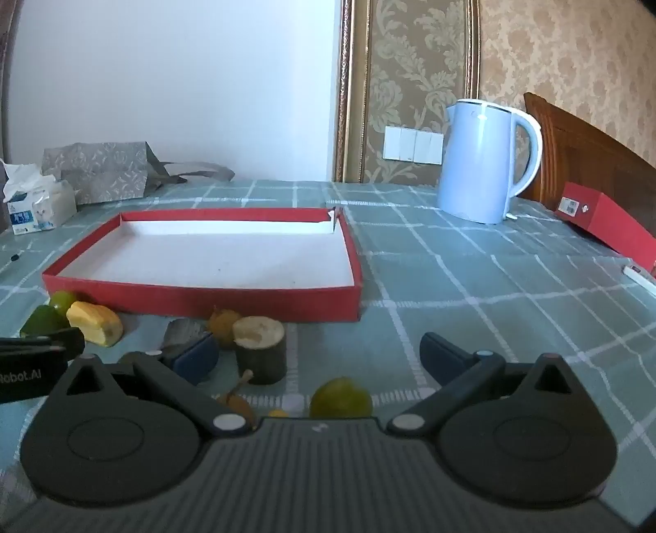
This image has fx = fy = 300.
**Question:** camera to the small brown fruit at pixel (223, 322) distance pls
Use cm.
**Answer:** 20.4 centimetres

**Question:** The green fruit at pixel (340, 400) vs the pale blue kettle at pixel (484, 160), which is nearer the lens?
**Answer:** The green fruit

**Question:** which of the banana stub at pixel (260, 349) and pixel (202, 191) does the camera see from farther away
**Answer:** Pixel (202, 191)

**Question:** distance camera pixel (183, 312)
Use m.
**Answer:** 0.233 metres

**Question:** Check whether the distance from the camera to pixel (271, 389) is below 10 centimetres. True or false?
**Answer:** False

